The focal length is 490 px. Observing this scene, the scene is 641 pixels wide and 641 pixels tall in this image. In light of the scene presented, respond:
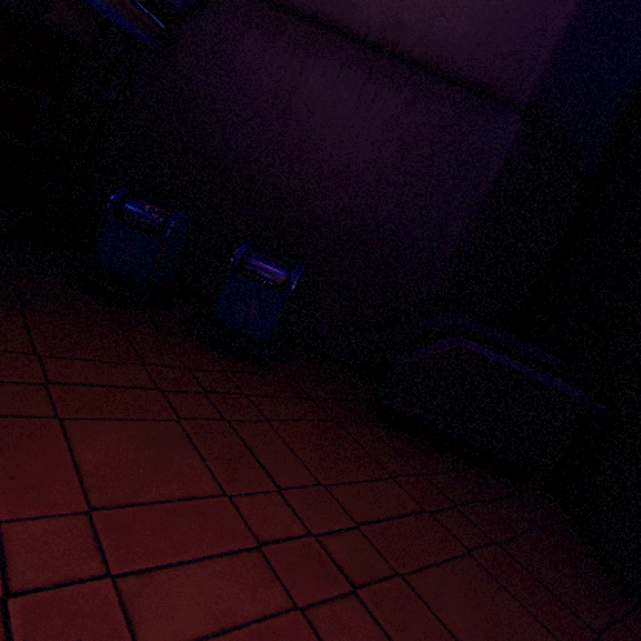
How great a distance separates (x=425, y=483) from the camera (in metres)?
4.69

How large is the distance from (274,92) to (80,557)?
5820mm

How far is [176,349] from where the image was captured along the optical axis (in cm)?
517

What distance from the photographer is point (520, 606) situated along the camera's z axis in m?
3.55

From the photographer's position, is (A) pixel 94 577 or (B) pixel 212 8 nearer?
(A) pixel 94 577

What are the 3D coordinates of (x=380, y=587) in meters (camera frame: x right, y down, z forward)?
(0.37, 1.65, 3.13)

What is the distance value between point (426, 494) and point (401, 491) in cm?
29

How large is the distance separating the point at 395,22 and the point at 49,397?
5.84 metres

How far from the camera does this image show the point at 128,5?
17.5 feet

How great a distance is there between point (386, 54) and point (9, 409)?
19.1 ft

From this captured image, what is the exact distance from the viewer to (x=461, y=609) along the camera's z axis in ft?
10.7

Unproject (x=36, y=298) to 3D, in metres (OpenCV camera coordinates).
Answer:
(-2.83, -0.23, 4.92)

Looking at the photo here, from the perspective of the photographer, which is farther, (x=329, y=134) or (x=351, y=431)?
(x=329, y=134)

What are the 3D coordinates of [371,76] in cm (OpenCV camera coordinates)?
(67, -321, 628)

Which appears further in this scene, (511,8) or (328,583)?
(511,8)

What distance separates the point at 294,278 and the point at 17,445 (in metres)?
3.48

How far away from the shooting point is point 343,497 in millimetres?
3904

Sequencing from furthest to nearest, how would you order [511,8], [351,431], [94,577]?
[511,8]
[351,431]
[94,577]

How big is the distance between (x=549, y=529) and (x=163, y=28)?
24.2ft

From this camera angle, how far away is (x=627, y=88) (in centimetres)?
765

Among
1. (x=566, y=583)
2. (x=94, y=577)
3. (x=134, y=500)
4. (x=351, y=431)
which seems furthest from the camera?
(x=351, y=431)

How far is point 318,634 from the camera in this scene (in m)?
2.63

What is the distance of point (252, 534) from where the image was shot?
310 cm
